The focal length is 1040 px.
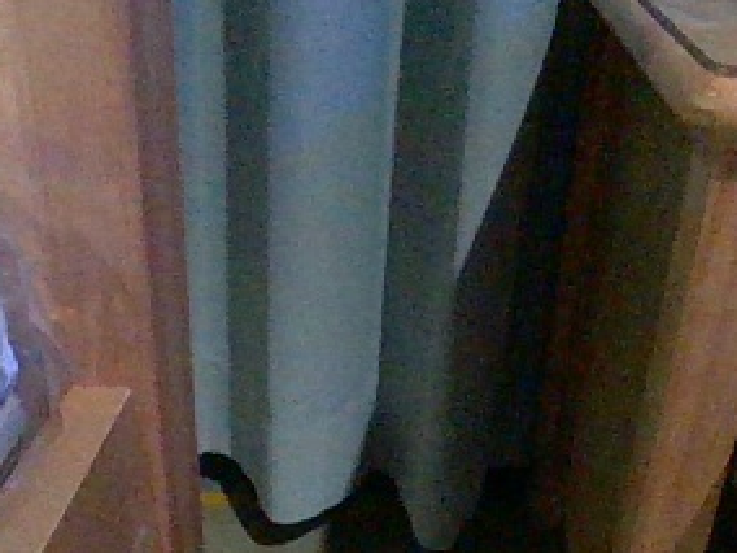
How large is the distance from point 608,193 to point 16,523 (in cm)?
47.8

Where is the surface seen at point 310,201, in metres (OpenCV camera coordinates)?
(-0.043, -0.053, 0.778)

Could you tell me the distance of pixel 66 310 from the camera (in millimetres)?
359

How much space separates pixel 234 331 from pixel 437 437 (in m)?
0.191

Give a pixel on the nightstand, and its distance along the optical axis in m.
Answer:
[676,312], 0.450 m

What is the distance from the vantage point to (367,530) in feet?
2.918

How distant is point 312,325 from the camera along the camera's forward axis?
0.827 m

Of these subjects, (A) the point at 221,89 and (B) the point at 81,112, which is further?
(A) the point at 221,89

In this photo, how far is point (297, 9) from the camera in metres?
0.718

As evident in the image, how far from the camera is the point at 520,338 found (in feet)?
2.874

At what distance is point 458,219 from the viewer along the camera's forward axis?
0.781 metres

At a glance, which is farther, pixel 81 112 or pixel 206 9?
pixel 206 9

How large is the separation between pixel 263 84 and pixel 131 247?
41.8cm

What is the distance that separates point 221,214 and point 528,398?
311 mm

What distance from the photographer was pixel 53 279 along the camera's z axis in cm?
35.4

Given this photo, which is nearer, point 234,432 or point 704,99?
point 704,99

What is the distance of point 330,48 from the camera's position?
2.396 feet

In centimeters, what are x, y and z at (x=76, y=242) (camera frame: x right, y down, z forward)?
(-9.8, -1.1, 34.9)
